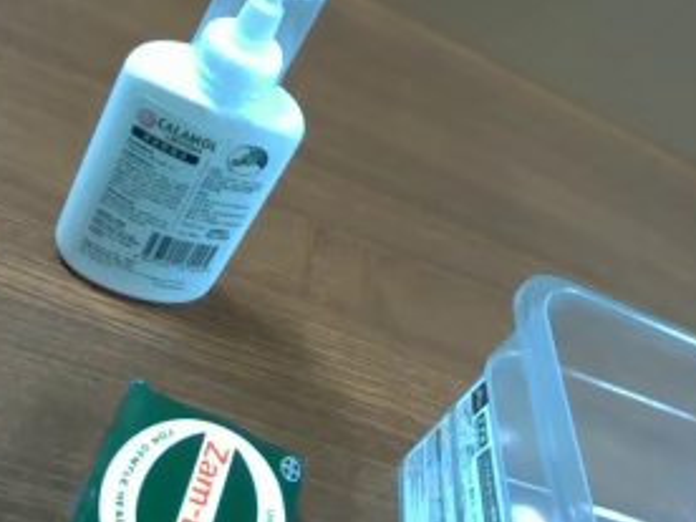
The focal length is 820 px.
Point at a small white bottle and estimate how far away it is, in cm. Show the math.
Location: (197, 134)
Edges: (117, 78), (286, 163)
Size in pixels = sqrt((286 - 117)^2 + (163 - 78)^2) = 189 px
Physical size ≈ 6.1 cm
Distance from the camera = focal length * physical size / size in pixels = 820 * 6.1 / 189 = 26.5 cm
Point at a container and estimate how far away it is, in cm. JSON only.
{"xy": [619, 402], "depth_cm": 29.5}
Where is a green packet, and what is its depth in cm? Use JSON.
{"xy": [187, 505], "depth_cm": 23.1}
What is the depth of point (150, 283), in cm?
30.2
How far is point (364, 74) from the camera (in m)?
0.531
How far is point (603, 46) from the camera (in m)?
0.643
